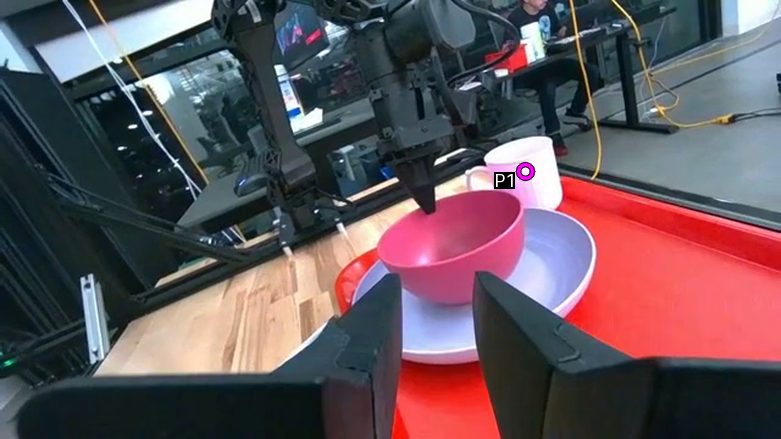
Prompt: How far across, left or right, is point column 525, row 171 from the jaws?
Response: It's 5.8 in right.

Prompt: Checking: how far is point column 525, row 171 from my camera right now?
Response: Point column 525, row 171 sits about 19.2 in away.

